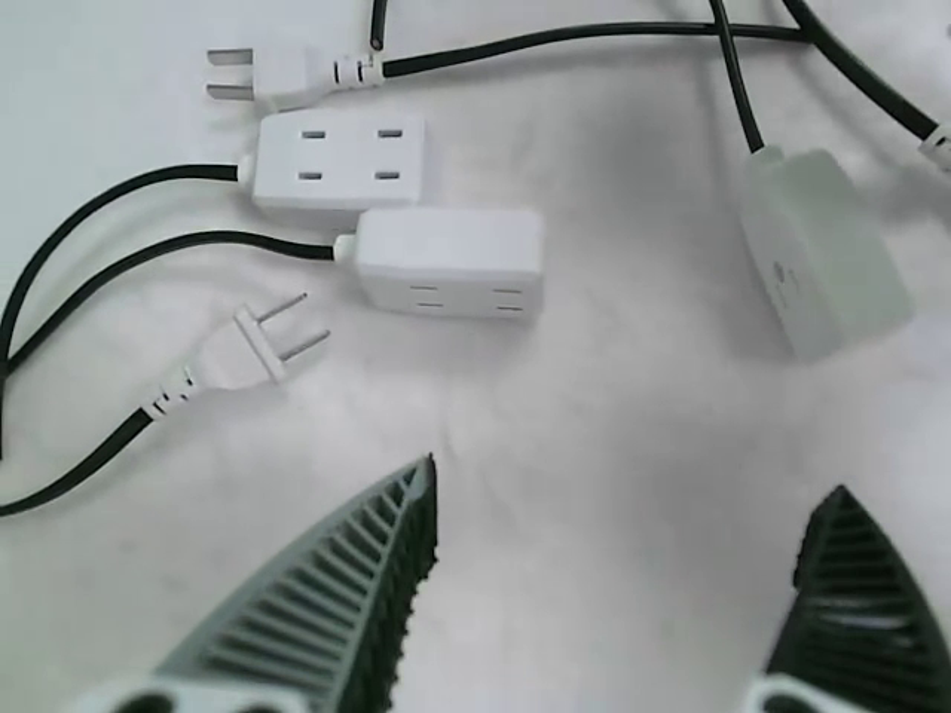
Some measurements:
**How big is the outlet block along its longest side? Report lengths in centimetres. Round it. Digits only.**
5

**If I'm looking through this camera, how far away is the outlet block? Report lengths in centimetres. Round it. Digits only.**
16

